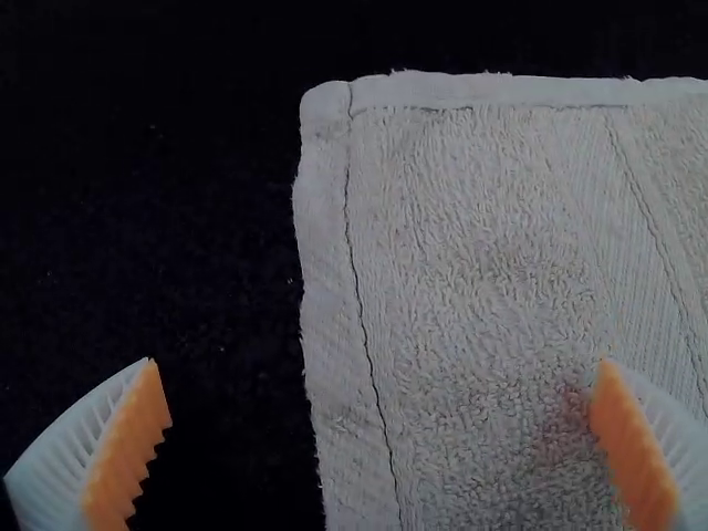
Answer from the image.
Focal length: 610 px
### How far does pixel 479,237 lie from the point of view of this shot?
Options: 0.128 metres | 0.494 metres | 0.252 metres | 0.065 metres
0.128 metres

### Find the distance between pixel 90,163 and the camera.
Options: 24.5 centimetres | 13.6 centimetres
13.6 centimetres

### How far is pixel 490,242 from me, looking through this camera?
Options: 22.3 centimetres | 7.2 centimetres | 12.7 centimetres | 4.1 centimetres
12.7 centimetres

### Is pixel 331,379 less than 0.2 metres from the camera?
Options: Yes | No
Yes

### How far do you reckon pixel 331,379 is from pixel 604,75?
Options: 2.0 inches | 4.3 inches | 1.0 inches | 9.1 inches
4.3 inches

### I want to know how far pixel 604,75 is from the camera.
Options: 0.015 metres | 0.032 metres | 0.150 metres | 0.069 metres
0.150 metres

